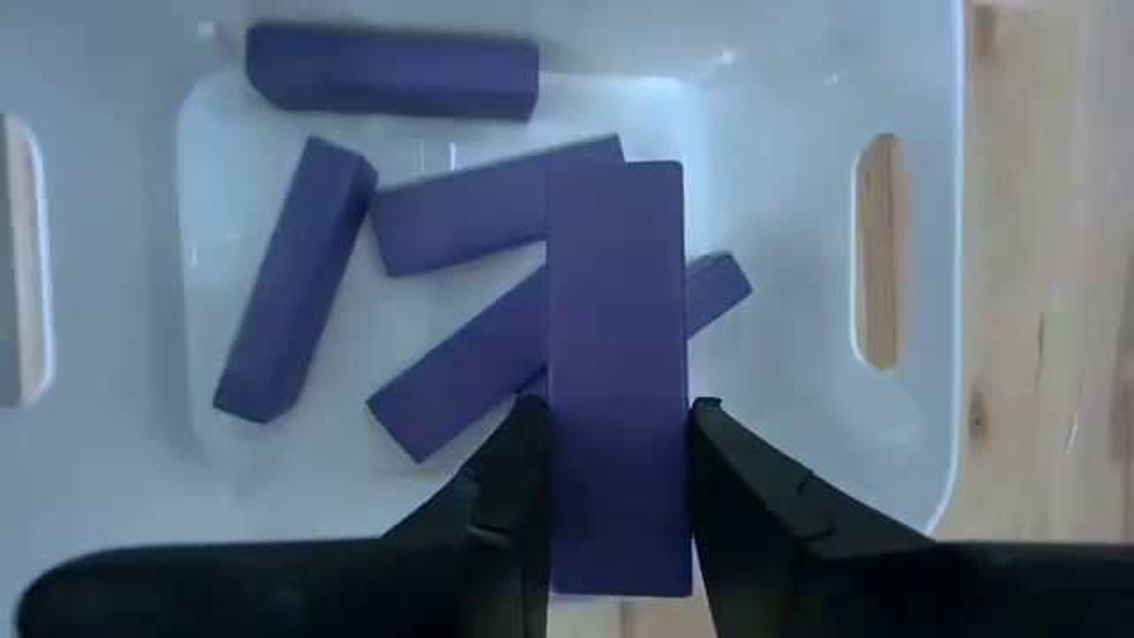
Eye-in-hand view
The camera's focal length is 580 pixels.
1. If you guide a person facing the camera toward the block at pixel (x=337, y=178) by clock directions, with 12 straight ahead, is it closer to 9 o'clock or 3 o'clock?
3 o'clock
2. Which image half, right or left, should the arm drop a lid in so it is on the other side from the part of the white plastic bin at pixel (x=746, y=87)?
left
